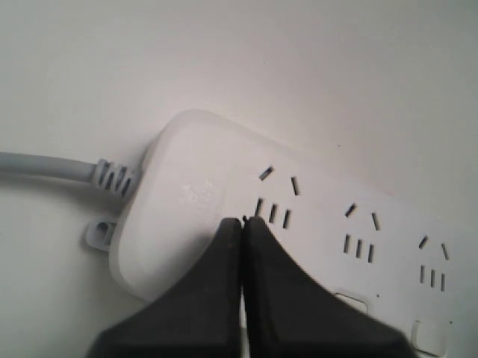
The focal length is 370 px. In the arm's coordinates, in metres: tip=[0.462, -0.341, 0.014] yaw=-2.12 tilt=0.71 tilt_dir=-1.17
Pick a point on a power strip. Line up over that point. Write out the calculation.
Power strip: at (187, 187)
Going straight down, the gripper lands at: (195, 254)
Error right in the image ≈ -0.012 m
Error up in the image ≈ 0.025 m
Image right, in the arm's axes = (cos(yaw), sin(yaw)) = (cos(-2.12), sin(-2.12)) = (-0.522, -0.853)
Image up, in the arm's axes = (-sin(yaw), cos(yaw)) = (0.853, -0.522)
Move = error right × image right + error up × image up = -0.012 × (-0.522, -0.853) + 0.025 × (0.853, -0.522) = (0.028, -0.003) m
Target = tip + move = (0.462, -0.341) + (0.028, -0.003) = (0.490, -0.344) m
Length of the move = √(0.028² + (-0.003)²) = 0.028 m
Lined up before the move (within 0.02 m)? 0.028 ≥ 0.02, so no
